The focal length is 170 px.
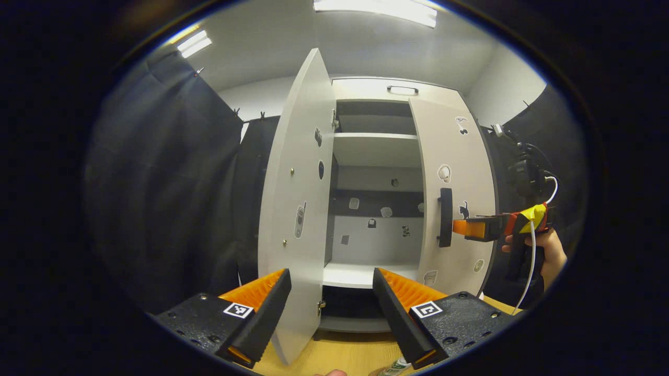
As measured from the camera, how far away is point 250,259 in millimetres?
804

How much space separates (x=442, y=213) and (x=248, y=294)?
0.394 m

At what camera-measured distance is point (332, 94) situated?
17.67 inches

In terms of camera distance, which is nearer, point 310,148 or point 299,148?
point 299,148

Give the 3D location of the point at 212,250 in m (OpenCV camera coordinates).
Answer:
(-0.600, 0.344, 0.624)

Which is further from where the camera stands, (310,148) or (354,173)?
(354,173)

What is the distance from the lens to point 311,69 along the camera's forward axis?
247mm

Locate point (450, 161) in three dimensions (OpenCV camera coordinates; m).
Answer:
(0.322, -0.091, 0.367)

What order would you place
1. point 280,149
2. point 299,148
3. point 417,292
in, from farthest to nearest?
point 299,148, point 280,149, point 417,292

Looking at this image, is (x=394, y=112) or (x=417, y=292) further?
(x=394, y=112)

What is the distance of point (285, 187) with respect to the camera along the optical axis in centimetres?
19.1

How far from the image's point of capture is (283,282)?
0.121m

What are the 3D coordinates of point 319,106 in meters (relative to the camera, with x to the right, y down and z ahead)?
(-0.029, -0.202, 0.314)

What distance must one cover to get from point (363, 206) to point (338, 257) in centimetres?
26.7

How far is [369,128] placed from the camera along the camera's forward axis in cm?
65.8

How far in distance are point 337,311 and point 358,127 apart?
33.24 inches

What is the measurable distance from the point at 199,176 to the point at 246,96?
2142mm

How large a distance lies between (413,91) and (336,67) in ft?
6.570

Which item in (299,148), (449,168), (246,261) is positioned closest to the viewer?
(299,148)

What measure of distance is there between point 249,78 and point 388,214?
302.8cm

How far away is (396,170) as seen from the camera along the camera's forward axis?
680 mm

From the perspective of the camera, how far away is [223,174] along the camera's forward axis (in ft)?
2.586

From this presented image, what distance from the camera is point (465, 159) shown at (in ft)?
1.180
